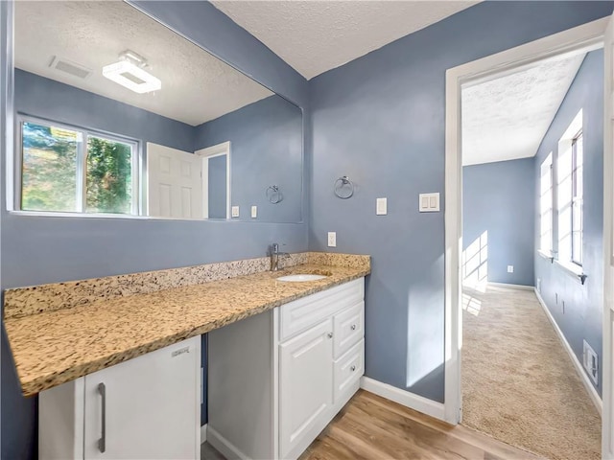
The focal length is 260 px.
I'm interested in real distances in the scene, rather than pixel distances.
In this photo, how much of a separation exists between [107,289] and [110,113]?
76 cm

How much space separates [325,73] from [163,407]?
235 cm

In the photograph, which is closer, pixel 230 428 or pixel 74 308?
pixel 74 308

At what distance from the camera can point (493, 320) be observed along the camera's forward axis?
327 cm

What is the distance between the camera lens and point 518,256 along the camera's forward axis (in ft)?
16.5

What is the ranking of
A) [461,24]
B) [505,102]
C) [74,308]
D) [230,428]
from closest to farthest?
[74,308] → [230,428] → [461,24] → [505,102]

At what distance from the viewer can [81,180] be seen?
1.05 metres

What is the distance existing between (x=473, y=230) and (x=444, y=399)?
16.0ft

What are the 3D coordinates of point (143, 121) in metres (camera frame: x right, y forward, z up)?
(-0.78, 1.25, 0.52)

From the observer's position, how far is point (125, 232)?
1153 millimetres

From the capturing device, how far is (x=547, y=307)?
139 inches

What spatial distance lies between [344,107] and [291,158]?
1.88 ft

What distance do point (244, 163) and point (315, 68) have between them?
3.44 ft

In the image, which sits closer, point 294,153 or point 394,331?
point 394,331

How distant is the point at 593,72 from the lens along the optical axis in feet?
6.03

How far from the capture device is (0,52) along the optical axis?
89 centimetres

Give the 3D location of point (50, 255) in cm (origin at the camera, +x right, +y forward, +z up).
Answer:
(-95, 96, -9)

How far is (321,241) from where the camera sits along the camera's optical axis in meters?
2.17

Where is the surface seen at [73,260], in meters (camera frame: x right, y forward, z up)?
(-0.91, 1.02, -0.12)

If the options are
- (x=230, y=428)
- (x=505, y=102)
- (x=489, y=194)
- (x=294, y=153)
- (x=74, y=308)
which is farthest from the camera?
(x=489, y=194)

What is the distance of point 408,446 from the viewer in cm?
139

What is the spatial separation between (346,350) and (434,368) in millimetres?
557

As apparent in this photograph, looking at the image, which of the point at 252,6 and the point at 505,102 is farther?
the point at 505,102
